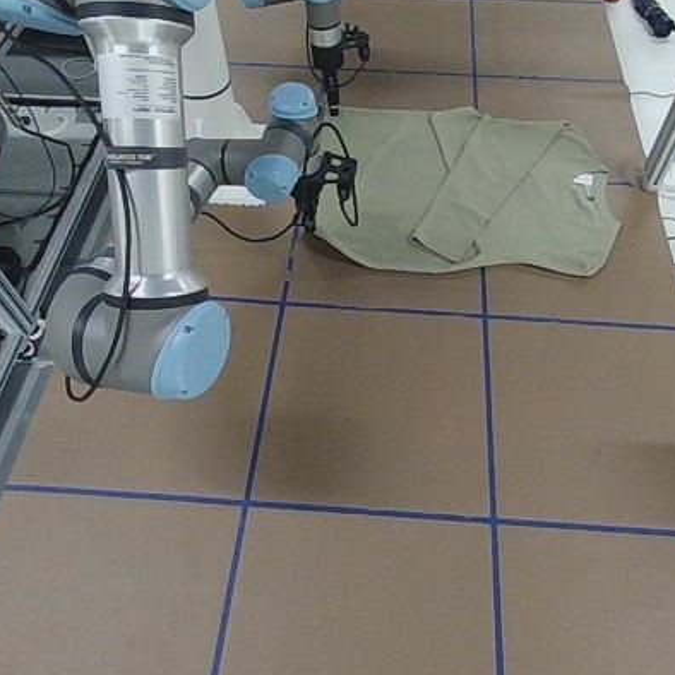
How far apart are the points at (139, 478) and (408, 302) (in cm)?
58.8
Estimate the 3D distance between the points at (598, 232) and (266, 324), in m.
0.73
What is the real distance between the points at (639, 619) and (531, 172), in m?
0.96
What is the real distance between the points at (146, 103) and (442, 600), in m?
0.78
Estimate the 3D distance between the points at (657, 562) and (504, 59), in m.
1.36
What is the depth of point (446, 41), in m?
1.79
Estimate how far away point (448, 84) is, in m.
1.68
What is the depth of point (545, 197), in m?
1.42
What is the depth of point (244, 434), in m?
1.09
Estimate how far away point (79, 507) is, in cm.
102.0
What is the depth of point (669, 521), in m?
1.01
